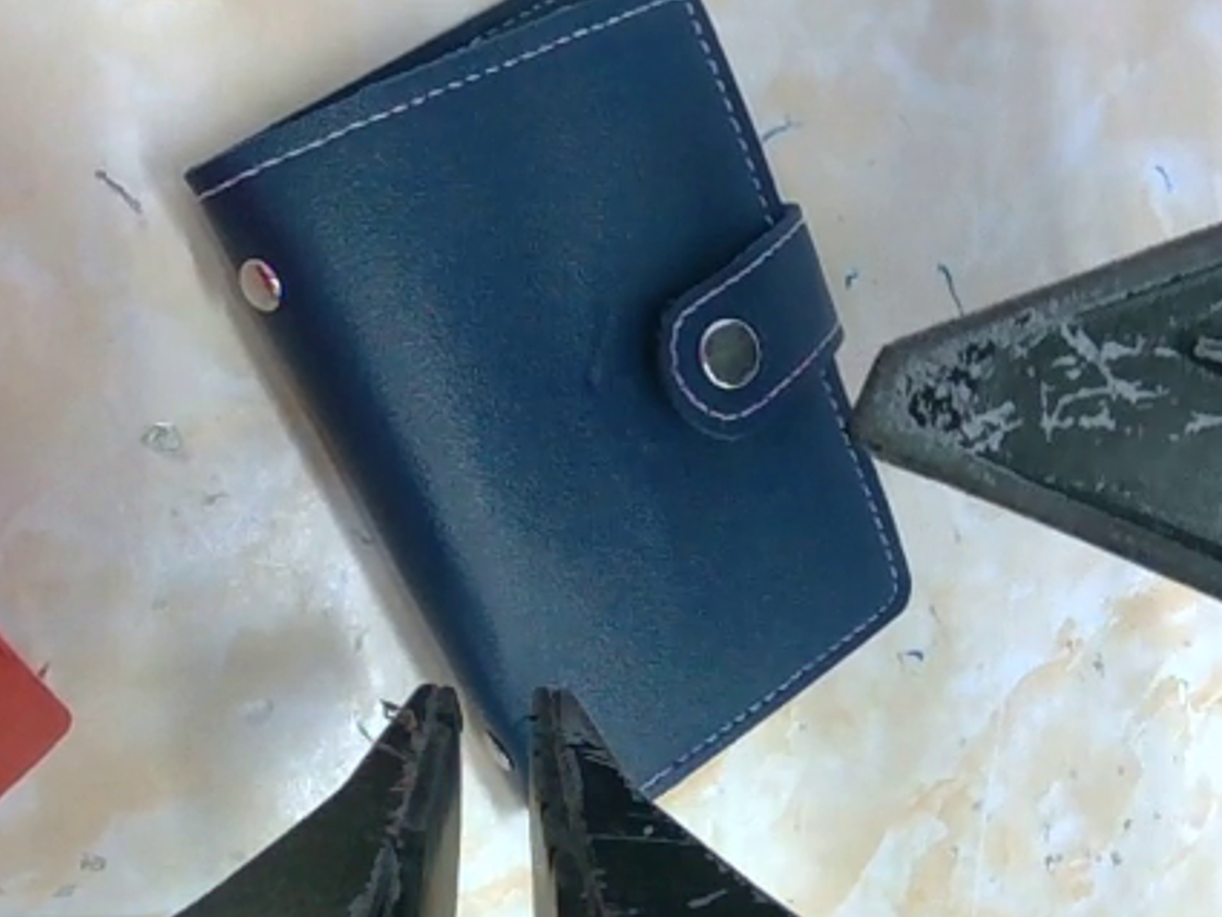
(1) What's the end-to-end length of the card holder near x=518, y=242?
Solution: Roughly 10.7 cm
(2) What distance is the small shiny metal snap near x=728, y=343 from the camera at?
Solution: Roughly 17.5 cm
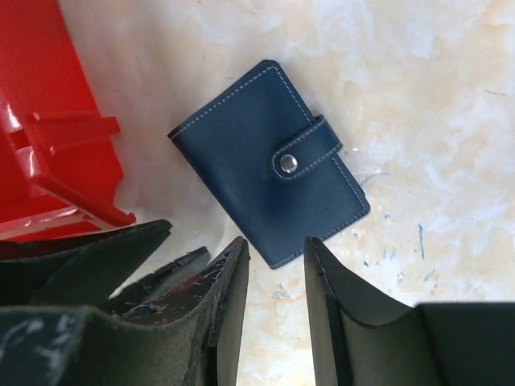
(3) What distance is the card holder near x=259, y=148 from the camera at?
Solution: Roughly 19.7 cm
